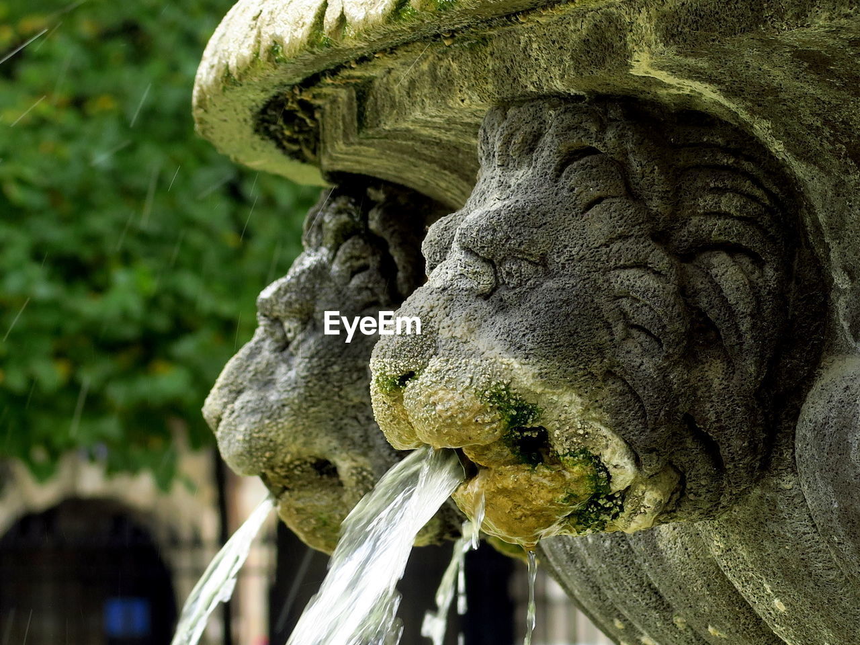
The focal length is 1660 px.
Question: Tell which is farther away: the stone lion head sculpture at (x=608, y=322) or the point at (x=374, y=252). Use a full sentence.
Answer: In this photo, of the stone lion head sculpture at (x=608, y=322) and the point at (x=374, y=252), the more distant one is the point at (x=374, y=252).

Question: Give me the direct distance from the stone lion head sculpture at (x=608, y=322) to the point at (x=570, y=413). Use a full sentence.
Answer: A straight line from the stone lion head sculpture at (x=608, y=322) to the point at (x=570, y=413) would be 9 cm long.

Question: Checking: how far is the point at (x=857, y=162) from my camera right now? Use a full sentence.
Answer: In this image, the depth of the point at (x=857, y=162) is roughly 143 cm.

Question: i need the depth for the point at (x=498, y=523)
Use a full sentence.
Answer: In this image, the depth of the point at (x=498, y=523) is roughly 150 cm.

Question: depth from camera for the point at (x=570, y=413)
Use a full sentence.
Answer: The range from the camera to the point at (x=570, y=413) is 145 cm.

